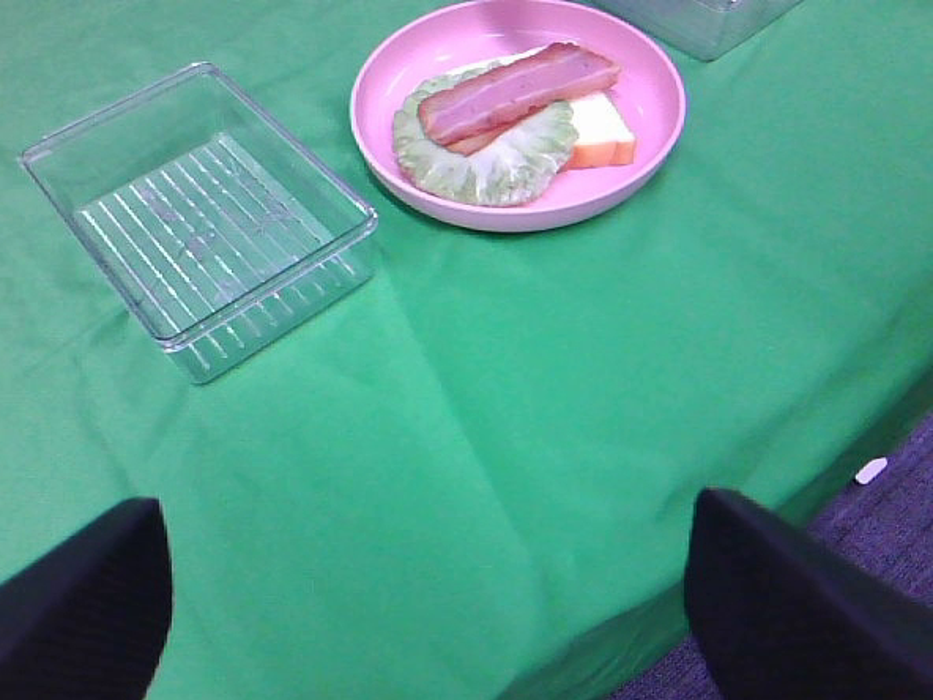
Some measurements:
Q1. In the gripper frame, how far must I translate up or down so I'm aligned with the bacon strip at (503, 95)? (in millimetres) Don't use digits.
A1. Forty-four millimetres up.

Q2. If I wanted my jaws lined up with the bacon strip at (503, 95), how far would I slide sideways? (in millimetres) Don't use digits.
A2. Fifty-four millimetres right.

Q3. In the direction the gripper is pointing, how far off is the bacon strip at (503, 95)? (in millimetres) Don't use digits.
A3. Four hundred ten millimetres.

